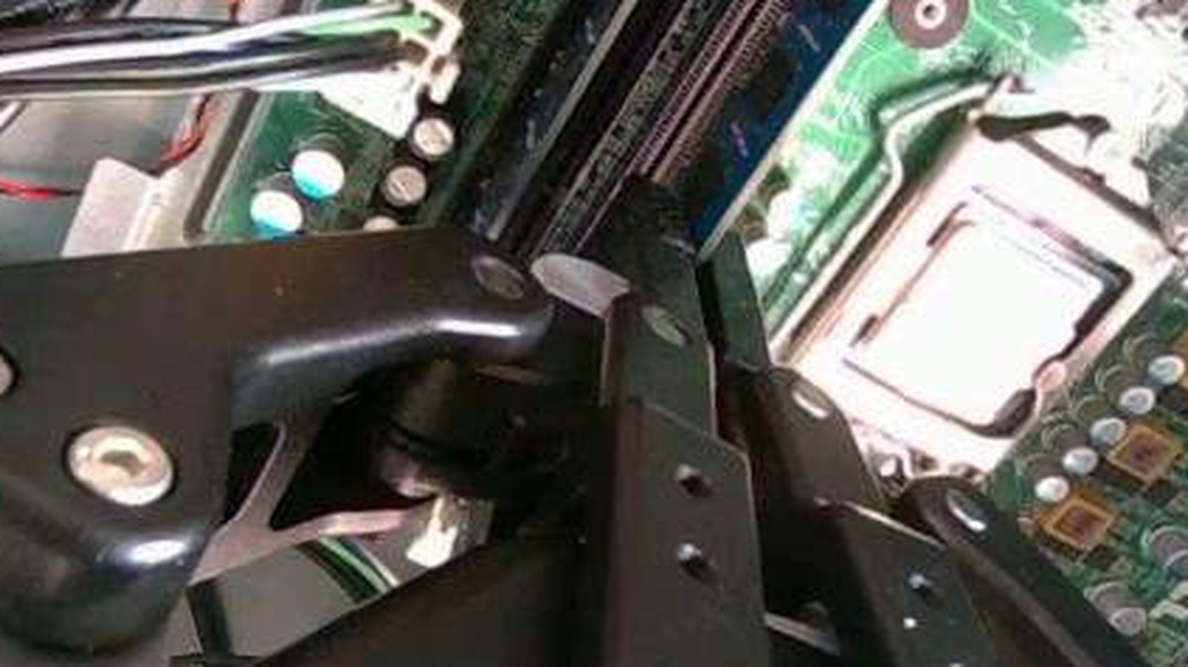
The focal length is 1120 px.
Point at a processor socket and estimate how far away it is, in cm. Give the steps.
Pixel: (1003, 277)
Edge pixels: (869, 423), (1092, 177)
Span in pixels = √((1092 − 869)² + (423 − 177)²) = 332 px
Actual span ≈ 5.5 cm
Depth = focal length × actual span ÷ span in pixels = 1120 × 5.5 ÷ 332 = 18.6 cm
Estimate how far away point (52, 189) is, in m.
0.190
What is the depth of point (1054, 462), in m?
0.204
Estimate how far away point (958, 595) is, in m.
0.099
